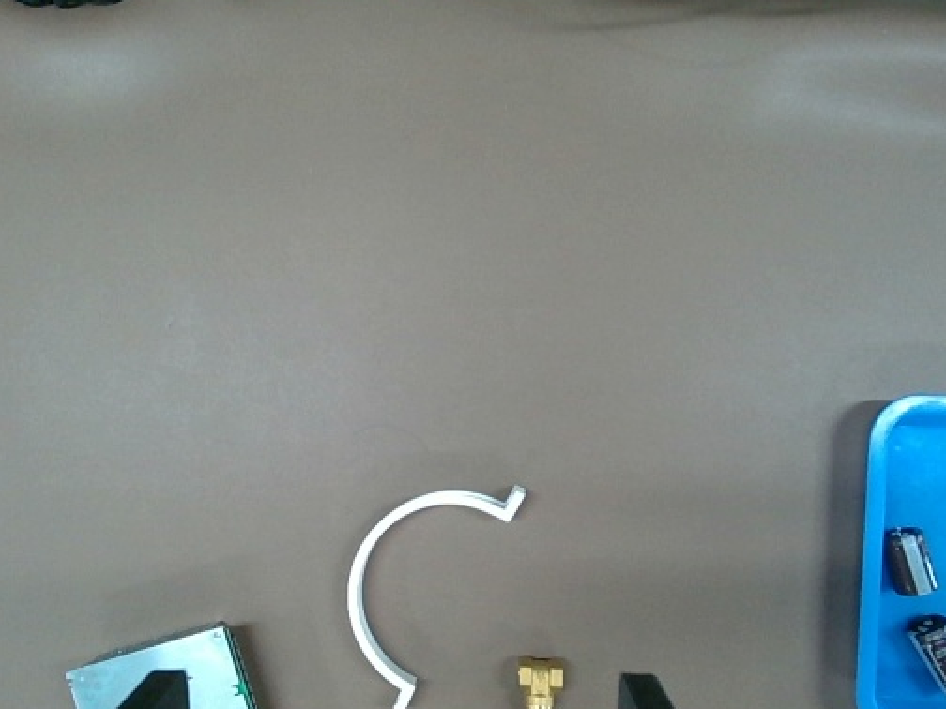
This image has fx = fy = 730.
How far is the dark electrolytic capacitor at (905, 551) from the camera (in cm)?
55.0
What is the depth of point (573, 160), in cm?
57.8
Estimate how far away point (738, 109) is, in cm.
57.4
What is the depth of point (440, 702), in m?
0.585
